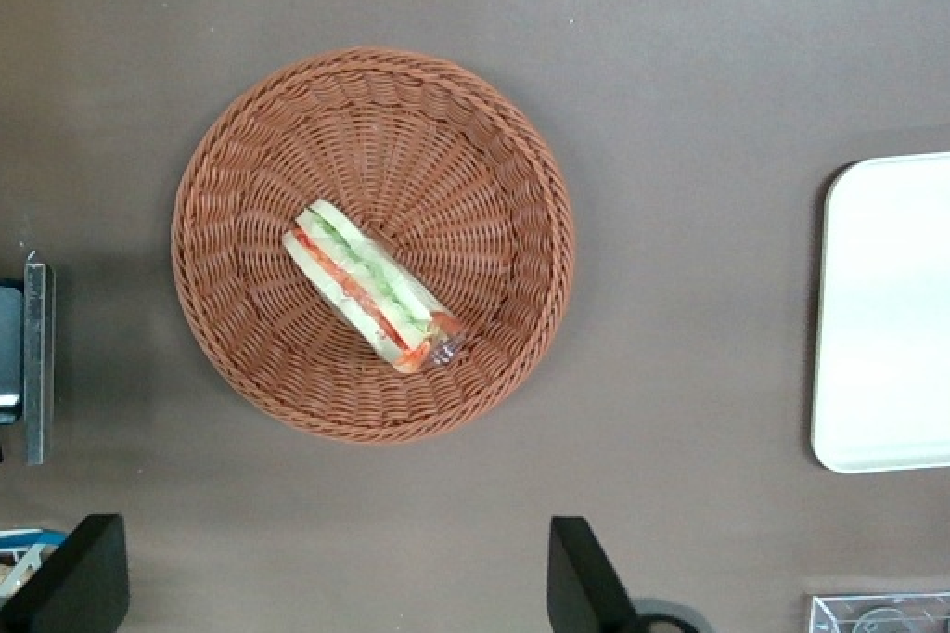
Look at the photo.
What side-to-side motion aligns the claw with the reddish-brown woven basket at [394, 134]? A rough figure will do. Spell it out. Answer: thirteen millimetres right
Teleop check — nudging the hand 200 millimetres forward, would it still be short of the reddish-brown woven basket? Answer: yep
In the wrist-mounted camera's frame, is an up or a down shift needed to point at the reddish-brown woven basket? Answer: up
